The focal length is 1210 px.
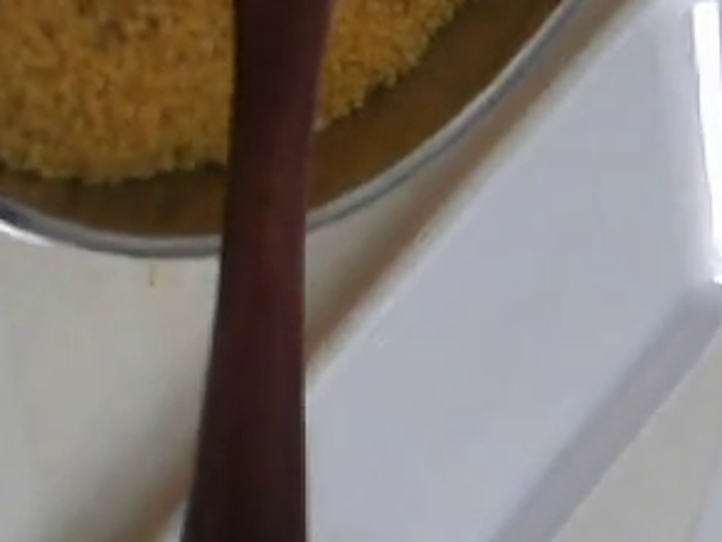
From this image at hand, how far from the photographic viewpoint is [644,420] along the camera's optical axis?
0.456 m

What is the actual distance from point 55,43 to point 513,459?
307 mm

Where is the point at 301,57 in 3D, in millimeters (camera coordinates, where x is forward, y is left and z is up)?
(112, 5, 19)

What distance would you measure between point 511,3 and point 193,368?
11.5cm

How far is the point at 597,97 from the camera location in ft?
1.087

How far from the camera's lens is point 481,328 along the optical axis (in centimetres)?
34.5

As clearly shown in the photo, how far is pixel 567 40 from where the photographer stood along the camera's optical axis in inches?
12.08

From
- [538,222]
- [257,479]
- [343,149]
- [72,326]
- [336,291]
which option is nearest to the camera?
[257,479]

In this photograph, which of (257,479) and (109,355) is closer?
(257,479)

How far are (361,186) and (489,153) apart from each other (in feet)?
0.472

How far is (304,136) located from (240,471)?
0.031 m

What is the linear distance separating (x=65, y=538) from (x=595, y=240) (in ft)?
0.628

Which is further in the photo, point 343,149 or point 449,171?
point 449,171

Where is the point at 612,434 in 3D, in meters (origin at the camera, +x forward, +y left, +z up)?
(0.450, -0.090, -0.060)

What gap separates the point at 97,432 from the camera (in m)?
0.242

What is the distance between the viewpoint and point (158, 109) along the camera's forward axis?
0.449ft

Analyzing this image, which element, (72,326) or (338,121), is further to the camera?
(72,326)

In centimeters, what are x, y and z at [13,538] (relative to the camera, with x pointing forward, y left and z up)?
(23.8, 7.0, -5.4)

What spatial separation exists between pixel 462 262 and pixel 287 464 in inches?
8.61

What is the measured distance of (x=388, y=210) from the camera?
282mm

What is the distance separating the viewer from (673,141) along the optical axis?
0.382m

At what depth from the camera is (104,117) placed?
0.430ft

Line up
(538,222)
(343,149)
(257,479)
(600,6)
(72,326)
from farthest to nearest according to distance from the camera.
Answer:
1. (538,222)
2. (600,6)
3. (72,326)
4. (343,149)
5. (257,479)
